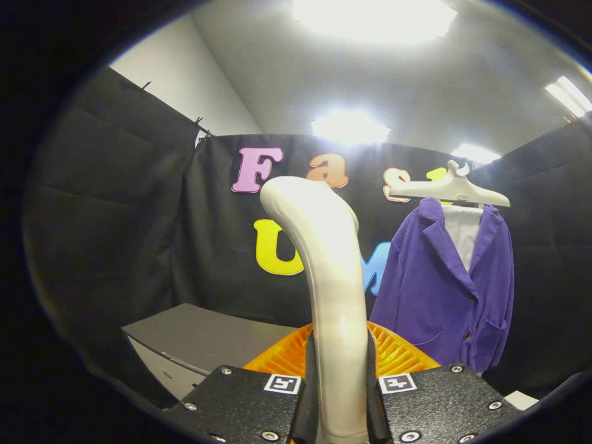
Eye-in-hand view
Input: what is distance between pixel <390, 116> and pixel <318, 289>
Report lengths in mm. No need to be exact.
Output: 3024
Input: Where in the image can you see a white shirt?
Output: <463, 233>
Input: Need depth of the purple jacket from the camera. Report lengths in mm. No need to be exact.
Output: 357
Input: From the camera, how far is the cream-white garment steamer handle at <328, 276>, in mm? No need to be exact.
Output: 114
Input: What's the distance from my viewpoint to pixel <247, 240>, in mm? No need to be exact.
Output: 986
